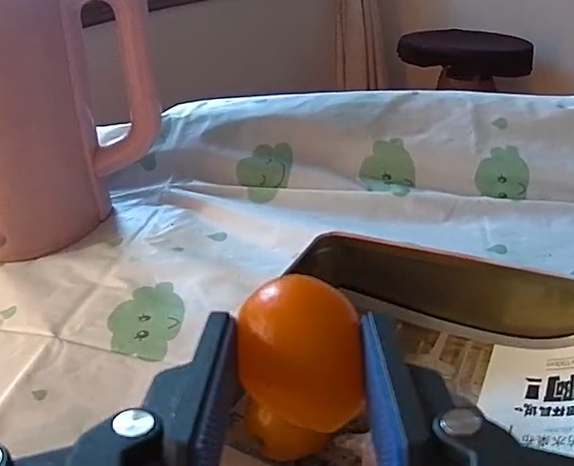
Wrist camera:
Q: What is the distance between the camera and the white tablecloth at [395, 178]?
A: 0.389 metres
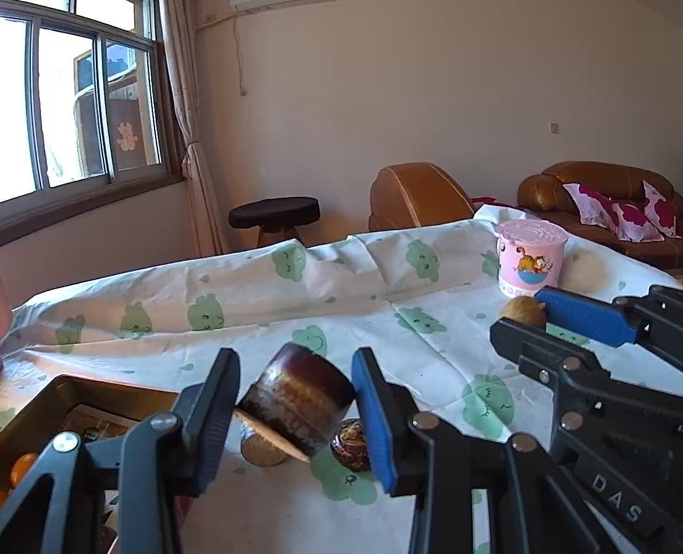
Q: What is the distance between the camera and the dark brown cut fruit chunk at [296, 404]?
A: 0.096 metres
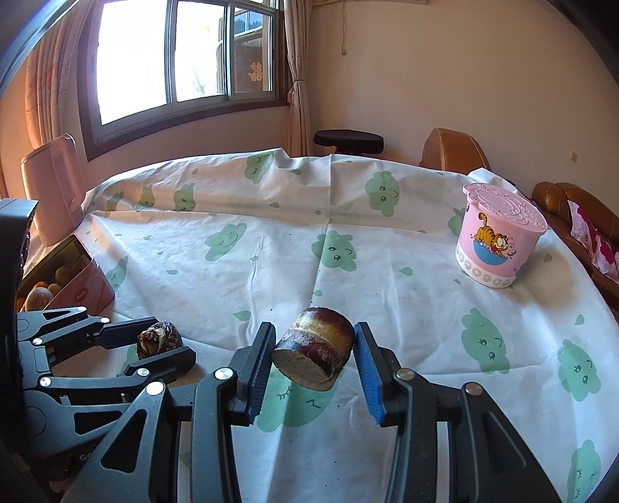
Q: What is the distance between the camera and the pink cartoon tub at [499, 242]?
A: 0.169 metres
